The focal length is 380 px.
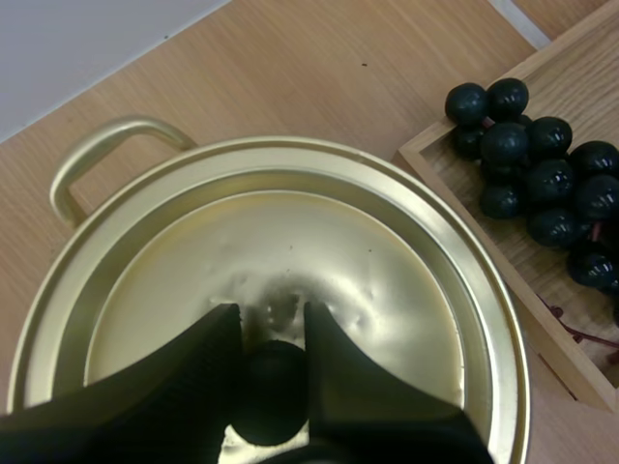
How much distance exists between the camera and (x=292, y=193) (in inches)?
5.57

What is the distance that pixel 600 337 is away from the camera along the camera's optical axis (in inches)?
7.62

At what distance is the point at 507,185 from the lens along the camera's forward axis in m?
0.181

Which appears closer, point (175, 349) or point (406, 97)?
point (175, 349)

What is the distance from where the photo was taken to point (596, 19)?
213mm

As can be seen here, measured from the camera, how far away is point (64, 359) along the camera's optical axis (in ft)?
0.418

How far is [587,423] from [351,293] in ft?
0.533

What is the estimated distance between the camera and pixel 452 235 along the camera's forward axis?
0.137 m

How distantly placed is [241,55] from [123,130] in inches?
5.35

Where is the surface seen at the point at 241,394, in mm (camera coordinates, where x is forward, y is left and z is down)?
(115, 23, 50)

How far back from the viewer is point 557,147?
0.579ft

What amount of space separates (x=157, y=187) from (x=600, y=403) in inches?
8.70

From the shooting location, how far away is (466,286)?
13.5cm

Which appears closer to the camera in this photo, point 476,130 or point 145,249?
point 145,249

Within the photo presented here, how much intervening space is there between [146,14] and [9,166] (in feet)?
0.413

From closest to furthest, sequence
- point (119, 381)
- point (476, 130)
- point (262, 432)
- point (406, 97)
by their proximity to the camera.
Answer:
point (119, 381) → point (262, 432) → point (476, 130) → point (406, 97)

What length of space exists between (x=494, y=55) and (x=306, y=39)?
120mm

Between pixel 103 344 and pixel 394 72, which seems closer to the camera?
pixel 103 344

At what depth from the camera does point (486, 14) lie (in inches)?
9.49

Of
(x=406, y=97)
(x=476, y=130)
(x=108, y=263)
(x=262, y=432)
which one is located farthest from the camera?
(x=406, y=97)

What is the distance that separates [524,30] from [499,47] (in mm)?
21

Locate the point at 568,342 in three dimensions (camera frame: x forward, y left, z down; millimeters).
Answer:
(178, -121, 54)

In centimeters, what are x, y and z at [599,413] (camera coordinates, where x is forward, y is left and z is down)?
(19.6, -14.8, 9.6)
